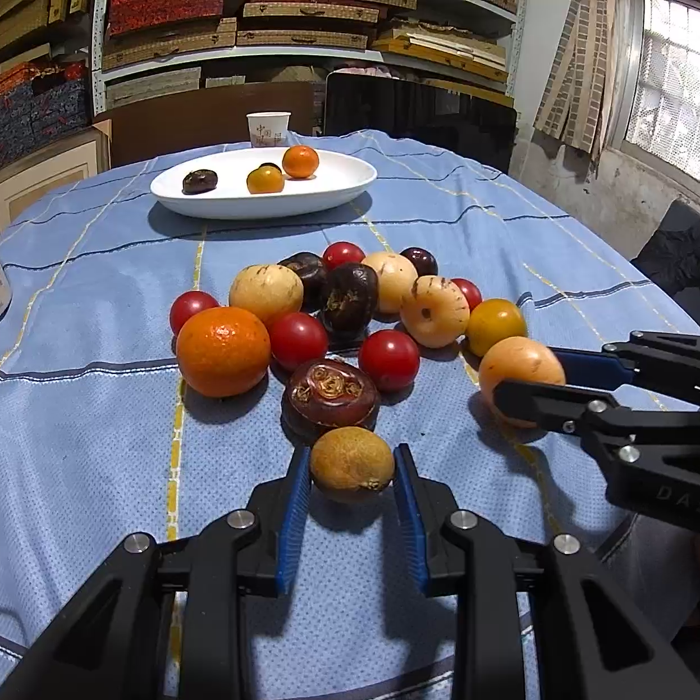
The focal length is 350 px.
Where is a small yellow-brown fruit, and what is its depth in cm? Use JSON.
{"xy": [350, 462], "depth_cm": 10.6}
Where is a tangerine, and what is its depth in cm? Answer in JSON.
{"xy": [222, 346], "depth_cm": 13.9}
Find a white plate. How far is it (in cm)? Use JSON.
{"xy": [341, 178], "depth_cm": 38.5}
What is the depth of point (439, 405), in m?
0.17
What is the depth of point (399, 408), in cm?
16.4
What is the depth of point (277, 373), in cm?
17.2
